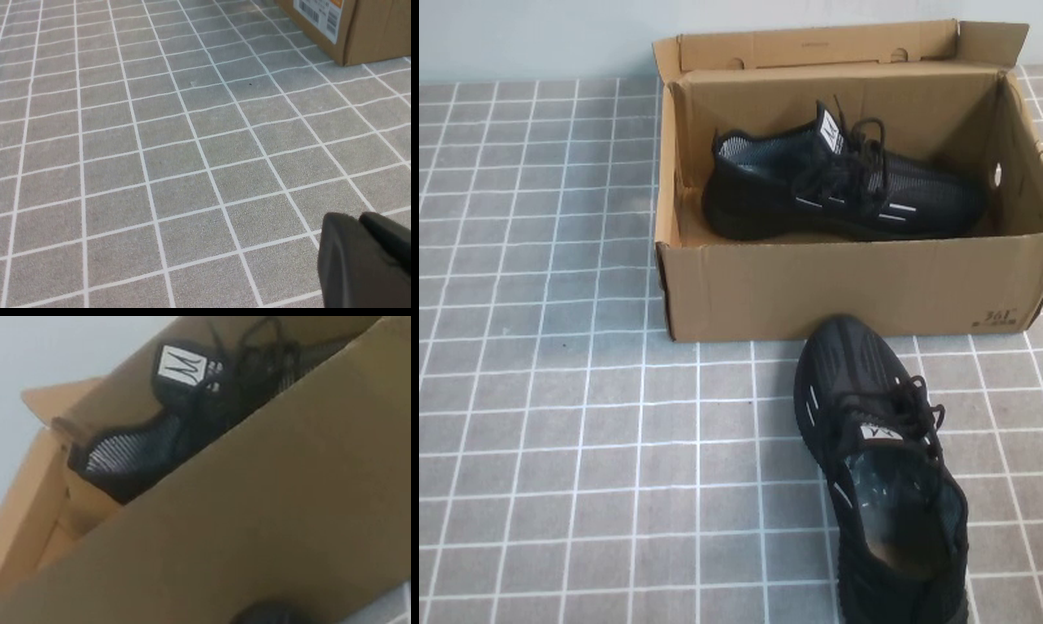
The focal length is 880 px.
Need to know if pixel (337, 387) is further from the camera than the box near (181, 422).
(A) Yes
(B) No
B
Need to know if pixel (49, 461) is further from the camera than pixel (91, 373).
(A) No
(B) Yes
A
Need to know if pixel (29, 437) is further from the camera than pixel (75, 510).
(A) No
(B) Yes
B
Need to know if pixel (84, 322) is further from the camera than pixel (165, 419).
(A) Yes
(B) No
A
Give an estimate of the distance between the box near (181, 422) and pixel (29, 437).
(A) 19.5 cm
(B) 36.3 cm
B
What is the true 3D distance from pixel (91, 373) to pixel (165, 419)?
(A) 77.6 cm
(B) 45.1 cm
(C) 133.5 cm
(D) 26.2 cm
D
